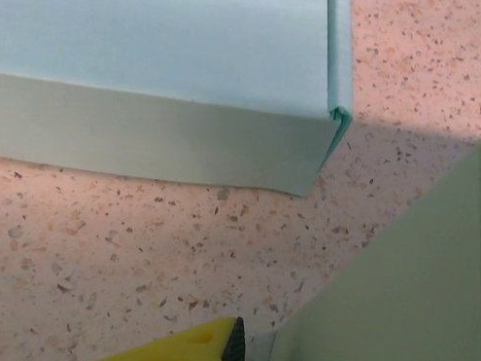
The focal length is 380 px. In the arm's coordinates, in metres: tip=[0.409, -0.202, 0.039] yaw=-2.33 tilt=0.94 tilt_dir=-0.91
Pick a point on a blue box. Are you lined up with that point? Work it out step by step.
Blue box: at (158, 24)
Spot straight below the gripper: (269, 343)
Error right in the picture ≈ -0.039 m
Error up in the picture ≈ 0.082 m
Picture right, in the arm's axes = (cos(yaw), sin(yaw)) = (cos(-2.33), sin(-2.33)) = (-0.688, -0.725)
Picture up, in the arm's axes = (-sin(yaw), cos(yaw)) = (0.725, -0.688)
Move = error right × picture right + error up × picture up = -0.039 × (-0.688, -0.725) + 0.082 × (0.725, -0.688) = (0.086, -0.028) m
Target = tip + move = (0.409, -0.202) + (0.086, -0.028) = (0.495, -0.230) m
Distance to move = √(0.086² + (-0.028)²) = 0.090 m
Lined up (within 0.02 m)? 0.090 ≥ 0.02, so no
